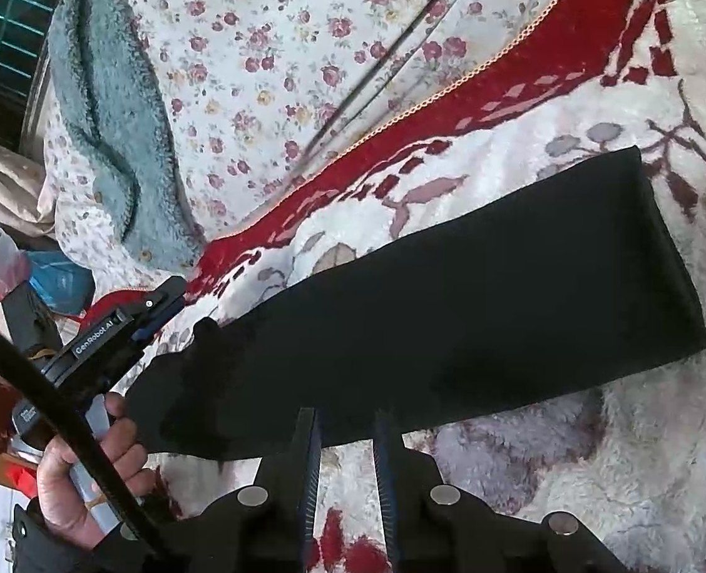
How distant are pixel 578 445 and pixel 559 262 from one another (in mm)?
81

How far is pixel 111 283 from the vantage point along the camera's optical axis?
877mm

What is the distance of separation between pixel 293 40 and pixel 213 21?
5.41 inches

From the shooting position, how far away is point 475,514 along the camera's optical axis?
6.7cm

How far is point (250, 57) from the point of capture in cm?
44.5

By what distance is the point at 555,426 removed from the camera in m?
0.144

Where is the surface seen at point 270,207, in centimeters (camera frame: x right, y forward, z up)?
(-12.4, 57.1, 12.1)

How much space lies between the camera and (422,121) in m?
0.376

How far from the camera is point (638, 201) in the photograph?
13.5 cm

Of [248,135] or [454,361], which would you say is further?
[248,135]

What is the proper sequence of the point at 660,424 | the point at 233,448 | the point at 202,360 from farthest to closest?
1. the point at 202,360
2. the point at 233,448
3. the point at 660,424

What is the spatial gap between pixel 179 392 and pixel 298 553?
1.210ft

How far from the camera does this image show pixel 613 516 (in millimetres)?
101

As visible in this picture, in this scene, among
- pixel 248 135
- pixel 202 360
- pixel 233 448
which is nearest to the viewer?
pixel 233 448

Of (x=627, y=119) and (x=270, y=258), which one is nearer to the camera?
(x=627, y=119)

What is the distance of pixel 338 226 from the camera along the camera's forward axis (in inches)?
13.58

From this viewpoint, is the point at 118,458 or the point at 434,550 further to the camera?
the point at 118,458

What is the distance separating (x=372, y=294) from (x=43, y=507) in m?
0.312

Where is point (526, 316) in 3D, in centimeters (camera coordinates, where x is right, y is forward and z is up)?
(7.9, 16.3, -1.2)

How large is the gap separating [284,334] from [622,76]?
34.1cm

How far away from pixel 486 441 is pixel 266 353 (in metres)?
0.187

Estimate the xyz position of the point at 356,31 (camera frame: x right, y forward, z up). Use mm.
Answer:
(6, 370, 291)

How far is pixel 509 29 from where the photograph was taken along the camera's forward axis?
0.313 meters
